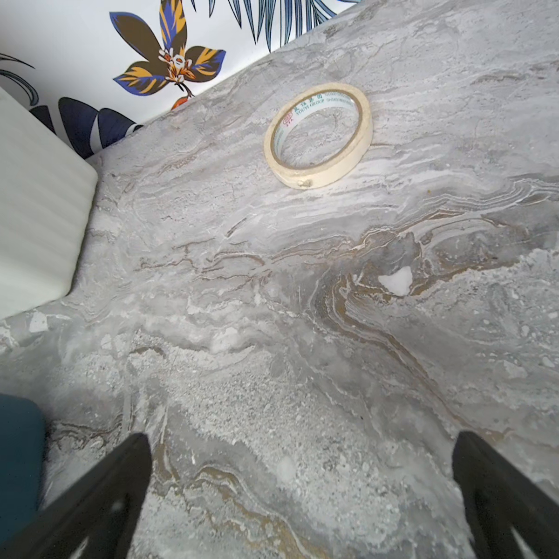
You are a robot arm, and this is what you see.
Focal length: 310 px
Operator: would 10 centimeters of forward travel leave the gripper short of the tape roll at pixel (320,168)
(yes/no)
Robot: yes
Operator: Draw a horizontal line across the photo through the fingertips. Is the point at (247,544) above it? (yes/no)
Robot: no
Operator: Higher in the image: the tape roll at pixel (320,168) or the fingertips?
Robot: the tape roll at pixel (320,168)
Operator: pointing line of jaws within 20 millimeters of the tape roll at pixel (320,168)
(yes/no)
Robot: no
